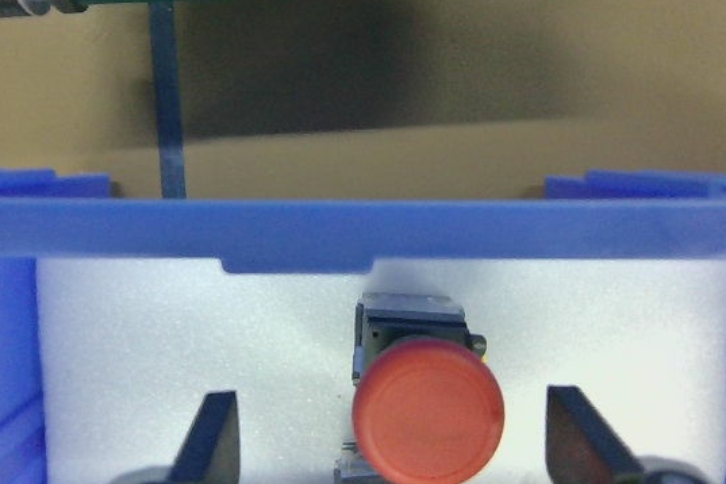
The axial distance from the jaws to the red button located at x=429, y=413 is 0.6 inches.
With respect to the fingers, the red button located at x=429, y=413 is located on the right.
